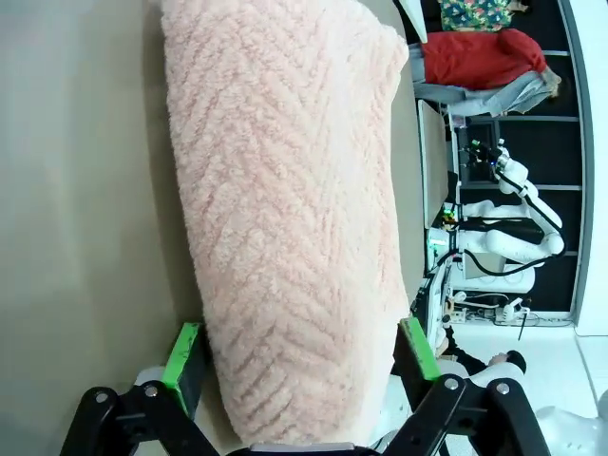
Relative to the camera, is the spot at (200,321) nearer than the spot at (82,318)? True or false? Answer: false
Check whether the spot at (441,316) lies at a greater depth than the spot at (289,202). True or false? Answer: true
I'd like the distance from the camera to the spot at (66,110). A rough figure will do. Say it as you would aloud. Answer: nine centimetres
